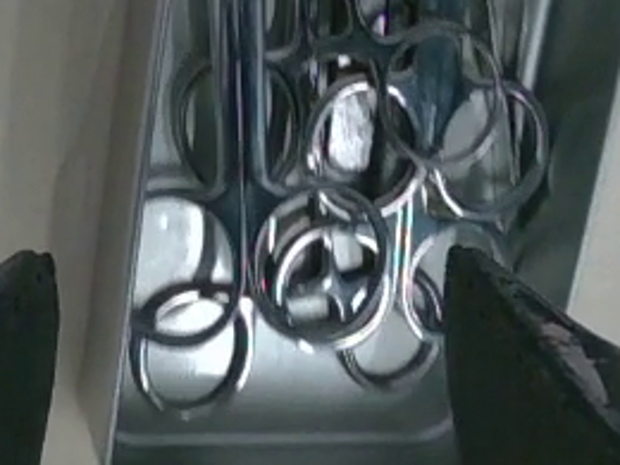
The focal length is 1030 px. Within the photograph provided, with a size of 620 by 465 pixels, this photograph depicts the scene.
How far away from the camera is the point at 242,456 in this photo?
21.6cm

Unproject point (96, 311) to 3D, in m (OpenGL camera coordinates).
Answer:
(-0.041, -0.015, -0.197)

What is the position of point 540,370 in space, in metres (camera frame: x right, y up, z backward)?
(0.022, -0.013, -0.100)

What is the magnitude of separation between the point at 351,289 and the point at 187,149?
0.05 metres

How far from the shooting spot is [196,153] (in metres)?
0.19

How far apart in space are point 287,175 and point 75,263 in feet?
0.14

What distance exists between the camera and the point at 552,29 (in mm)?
212

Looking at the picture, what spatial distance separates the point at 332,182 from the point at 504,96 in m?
0.04

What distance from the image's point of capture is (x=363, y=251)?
211mm

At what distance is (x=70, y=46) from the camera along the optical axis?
18.0 centimetres

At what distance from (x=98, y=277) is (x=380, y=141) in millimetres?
61

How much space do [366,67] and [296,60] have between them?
1.4 cm

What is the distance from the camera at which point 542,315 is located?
0.12m

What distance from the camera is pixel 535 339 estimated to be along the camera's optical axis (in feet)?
0.35

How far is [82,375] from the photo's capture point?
20.1 cm

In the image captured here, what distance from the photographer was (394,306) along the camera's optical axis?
0.719 feet

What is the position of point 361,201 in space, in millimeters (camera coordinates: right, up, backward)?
(10, 7, -207)
